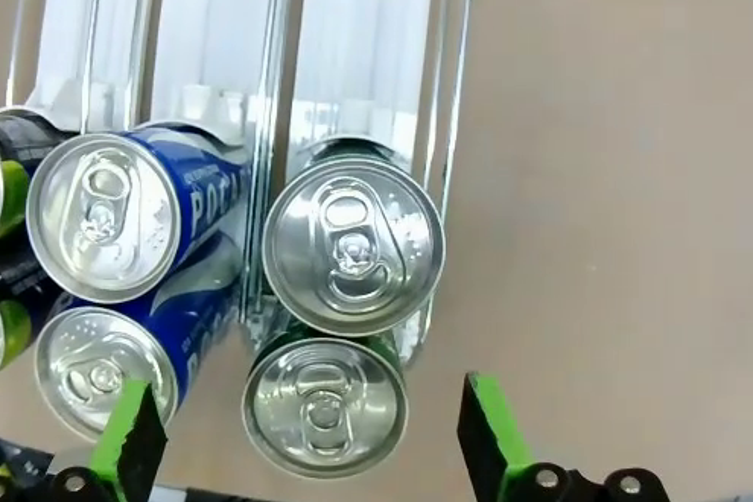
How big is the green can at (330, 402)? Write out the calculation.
True span ≈ 5.0 cm
Opposite edges: (244, 389), (406, 415)
Apparent span = sqrt((406 - 244)^2 + (415 - 389)^2) = 164 px
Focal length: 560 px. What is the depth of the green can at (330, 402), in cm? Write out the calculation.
Distance from the camera = focal length * true span / apparent span = 560 * 5.0 / 164 = 17.1 cm
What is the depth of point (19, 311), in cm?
19.4
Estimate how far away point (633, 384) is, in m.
0.311
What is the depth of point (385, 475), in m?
0.326
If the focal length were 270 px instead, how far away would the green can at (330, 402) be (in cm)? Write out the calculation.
Distance from the camera = focal length * true span / apparent span = 270 * 5.0 / 164 = 8.2 cm
